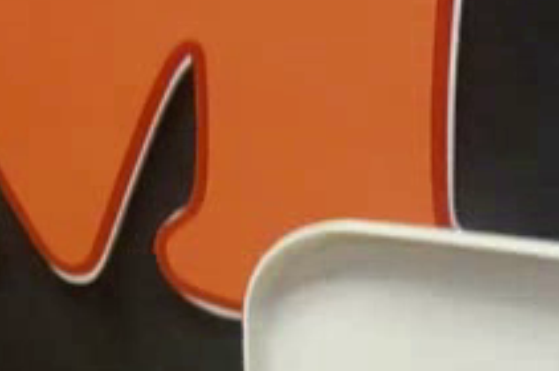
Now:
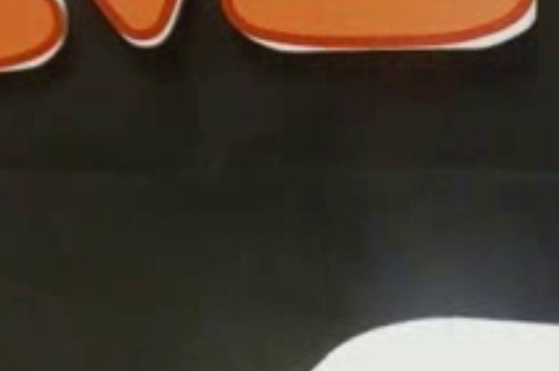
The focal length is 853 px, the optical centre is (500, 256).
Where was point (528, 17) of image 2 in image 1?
hidden
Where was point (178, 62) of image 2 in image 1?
[114, 297]
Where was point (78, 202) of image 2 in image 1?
out of view
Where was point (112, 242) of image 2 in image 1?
out of view
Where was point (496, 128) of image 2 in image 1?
out of view
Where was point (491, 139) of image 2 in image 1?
out of view
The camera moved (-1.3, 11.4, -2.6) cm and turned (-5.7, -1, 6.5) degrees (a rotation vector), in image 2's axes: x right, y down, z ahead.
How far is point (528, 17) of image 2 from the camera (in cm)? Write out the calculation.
In image 1: hidden, so can't triangulate
Depth ≈ 37.7 cm
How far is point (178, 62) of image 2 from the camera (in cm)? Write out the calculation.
In image 1: (114, 297)
Lens distortion: too large to triangulate
Depth ≈ 39.5 cm
